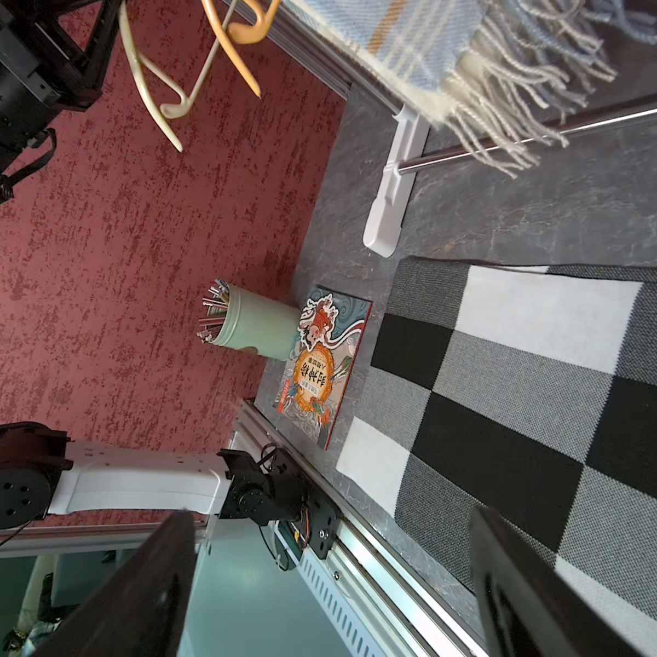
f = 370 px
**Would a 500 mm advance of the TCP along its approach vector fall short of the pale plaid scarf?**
no

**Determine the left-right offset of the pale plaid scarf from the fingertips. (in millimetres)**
right 107 mm

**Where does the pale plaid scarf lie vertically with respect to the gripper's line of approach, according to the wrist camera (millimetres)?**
up 125 mm

